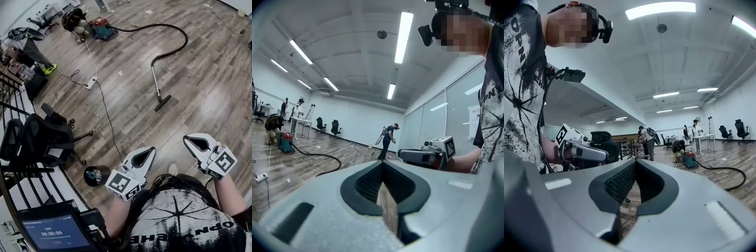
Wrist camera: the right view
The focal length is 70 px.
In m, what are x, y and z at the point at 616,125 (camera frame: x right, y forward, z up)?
(-1.188, 6.533, 0.063)

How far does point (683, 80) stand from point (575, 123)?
321.40 inches

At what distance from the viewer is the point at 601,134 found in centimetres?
98.2

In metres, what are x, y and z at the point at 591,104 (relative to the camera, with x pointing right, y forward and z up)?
(-2.739, 4.918, 1.489)

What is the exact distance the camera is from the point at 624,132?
607.5 centimetres

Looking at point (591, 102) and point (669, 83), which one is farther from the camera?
point (591, 102)

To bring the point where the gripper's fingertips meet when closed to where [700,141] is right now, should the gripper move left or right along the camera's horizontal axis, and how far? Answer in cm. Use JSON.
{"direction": "right", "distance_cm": 279.1}

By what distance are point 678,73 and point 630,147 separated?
13.868ft

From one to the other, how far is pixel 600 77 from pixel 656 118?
485.9 centimetres

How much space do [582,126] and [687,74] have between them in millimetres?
8335

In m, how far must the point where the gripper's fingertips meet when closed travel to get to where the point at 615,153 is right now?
0.925

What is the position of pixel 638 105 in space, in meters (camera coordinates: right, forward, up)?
(0.543, 4.972, 1.361)

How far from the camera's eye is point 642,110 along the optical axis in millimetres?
6006

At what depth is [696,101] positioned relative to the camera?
4.423 m

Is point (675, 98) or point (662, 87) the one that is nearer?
point (662, 87)

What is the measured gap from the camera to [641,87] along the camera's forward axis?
3727mm

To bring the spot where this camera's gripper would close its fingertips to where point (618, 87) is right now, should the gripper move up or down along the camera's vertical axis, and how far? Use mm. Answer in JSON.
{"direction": "up", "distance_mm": 1545}

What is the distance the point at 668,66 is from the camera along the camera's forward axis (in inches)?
91.07

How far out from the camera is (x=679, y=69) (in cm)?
234.6

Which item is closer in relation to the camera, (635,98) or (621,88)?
(621,88)

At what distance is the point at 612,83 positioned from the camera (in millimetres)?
2372

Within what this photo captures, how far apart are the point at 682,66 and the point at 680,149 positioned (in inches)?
133.07

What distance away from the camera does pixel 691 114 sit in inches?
184.67

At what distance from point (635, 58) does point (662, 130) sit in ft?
15.888

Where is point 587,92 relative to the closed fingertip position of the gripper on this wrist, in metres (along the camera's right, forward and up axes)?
(-1.054, 1.499, 0.842)
